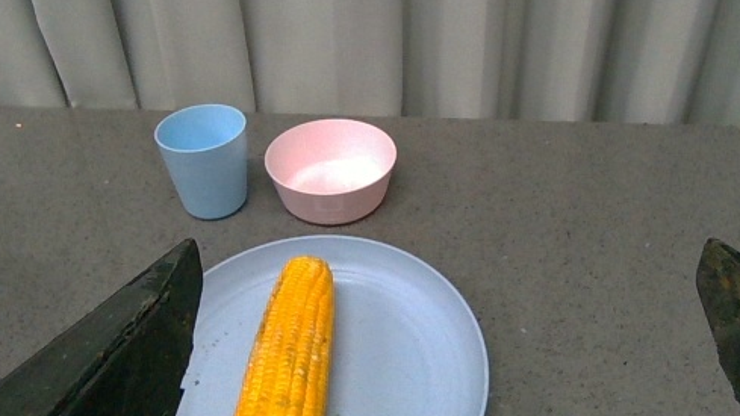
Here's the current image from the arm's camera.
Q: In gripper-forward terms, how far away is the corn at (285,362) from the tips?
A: Roughly 15.5 cm
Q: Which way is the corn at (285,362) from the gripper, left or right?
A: Left
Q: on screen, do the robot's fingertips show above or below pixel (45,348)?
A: Above
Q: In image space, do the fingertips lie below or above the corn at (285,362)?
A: Above
